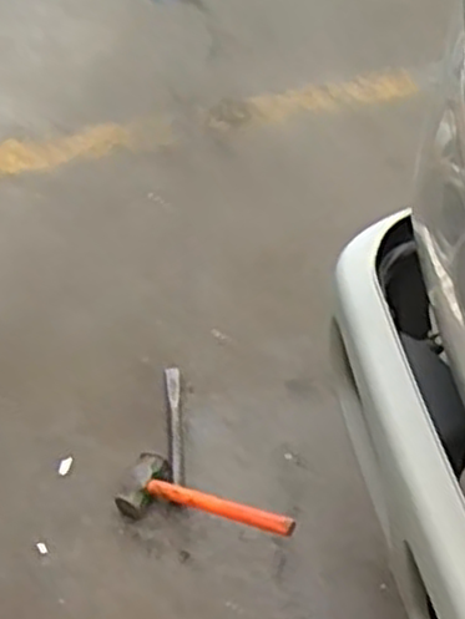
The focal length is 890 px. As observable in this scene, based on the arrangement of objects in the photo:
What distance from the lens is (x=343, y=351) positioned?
1.09m

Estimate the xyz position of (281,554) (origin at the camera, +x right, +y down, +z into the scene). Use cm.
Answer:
(8.3, 42.0, 152.3)

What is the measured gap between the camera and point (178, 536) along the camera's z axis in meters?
1.54

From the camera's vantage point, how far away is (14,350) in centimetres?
170.1

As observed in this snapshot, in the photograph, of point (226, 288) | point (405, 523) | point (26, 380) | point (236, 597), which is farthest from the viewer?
point (226, 288)

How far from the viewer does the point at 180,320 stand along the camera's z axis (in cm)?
181.3

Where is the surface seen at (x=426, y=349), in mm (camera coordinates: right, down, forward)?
(240, 49, 1094)

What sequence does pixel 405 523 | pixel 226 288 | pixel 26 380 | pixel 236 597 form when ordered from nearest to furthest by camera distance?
pixel 405 523 → pixel 236 597 → pixel 26 380 → pixel 226 288

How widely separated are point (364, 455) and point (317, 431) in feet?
2.14

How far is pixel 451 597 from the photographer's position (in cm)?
90.4

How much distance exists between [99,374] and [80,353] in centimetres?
5.8

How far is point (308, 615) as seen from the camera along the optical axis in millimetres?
1466

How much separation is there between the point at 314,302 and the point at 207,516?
20.95 inches

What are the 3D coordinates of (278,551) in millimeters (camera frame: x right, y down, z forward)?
(79, 415, 1526)

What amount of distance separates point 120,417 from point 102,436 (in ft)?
0.15

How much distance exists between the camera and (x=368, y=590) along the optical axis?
1475 mm

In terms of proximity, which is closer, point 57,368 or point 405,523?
point 405,523

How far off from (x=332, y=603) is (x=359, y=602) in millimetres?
45

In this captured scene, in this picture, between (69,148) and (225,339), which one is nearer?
(225,339)

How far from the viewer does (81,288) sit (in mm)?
1815

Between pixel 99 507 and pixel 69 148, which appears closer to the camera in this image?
pixel 99 507

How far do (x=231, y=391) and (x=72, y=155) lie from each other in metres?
0.74

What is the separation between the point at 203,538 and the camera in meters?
1.54
